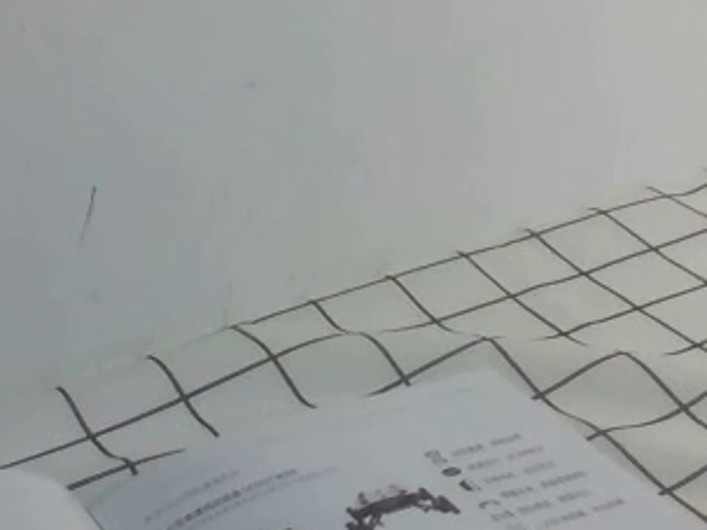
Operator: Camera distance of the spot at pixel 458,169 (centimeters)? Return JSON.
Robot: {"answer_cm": 77.1}
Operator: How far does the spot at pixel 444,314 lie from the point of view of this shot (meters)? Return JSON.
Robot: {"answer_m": 0.747}
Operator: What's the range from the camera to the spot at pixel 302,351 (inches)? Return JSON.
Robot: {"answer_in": 27.9}
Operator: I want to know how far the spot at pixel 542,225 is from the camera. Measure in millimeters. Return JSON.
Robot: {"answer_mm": 830}
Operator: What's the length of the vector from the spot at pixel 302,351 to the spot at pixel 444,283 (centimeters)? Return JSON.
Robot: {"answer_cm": 10.5}
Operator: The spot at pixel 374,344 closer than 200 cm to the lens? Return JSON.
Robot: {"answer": true}
